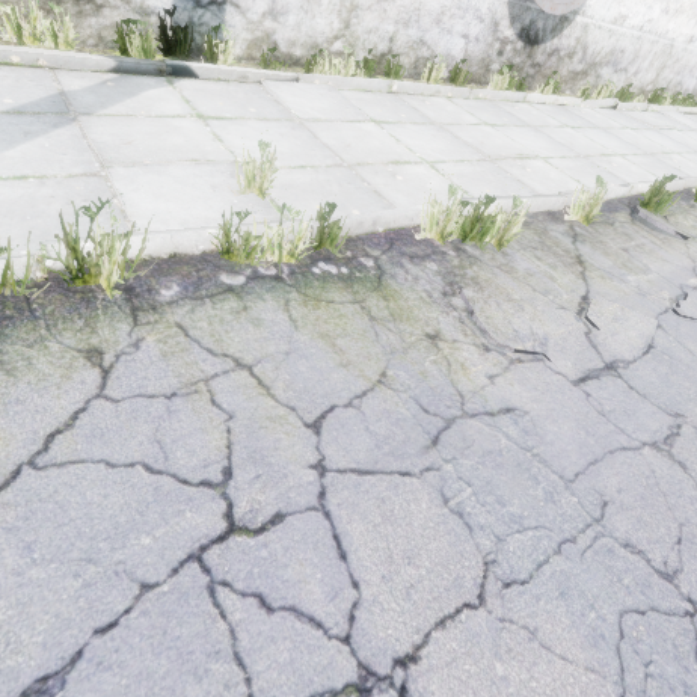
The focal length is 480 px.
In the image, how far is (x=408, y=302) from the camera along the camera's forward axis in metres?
3.11

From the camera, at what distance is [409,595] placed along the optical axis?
1.84 metres

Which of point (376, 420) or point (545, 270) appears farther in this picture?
point (545, 270)

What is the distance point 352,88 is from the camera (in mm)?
6113

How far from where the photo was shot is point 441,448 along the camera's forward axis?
2.34 m

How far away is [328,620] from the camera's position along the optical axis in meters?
1.74

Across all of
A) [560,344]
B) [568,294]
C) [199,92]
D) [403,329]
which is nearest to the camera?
[403,329]

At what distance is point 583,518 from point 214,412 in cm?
175

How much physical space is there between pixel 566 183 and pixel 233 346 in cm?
473

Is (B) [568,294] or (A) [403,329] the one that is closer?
(A) [403,329]

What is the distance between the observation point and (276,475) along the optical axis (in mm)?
2081

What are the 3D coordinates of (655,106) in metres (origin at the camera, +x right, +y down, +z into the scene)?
(7.15, -5.64, 10.21)

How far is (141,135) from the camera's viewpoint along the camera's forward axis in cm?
391

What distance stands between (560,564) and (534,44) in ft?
29.8

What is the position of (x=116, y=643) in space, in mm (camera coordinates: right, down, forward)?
(-686, 881, 1602)

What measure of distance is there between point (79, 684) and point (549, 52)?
1045 cm

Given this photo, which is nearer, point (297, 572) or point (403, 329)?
point (297, 572)

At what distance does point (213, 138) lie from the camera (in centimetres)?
415

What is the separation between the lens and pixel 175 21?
5278 mm

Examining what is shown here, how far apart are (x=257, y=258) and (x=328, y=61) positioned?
435 centimetres

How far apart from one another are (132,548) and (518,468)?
1.67m

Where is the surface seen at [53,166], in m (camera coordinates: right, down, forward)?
(-1.97, -1.24, 3.37)

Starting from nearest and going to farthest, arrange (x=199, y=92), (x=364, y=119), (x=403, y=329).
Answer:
(x=403, y=329)
(x=199, y=92)
(x=364, y=119)
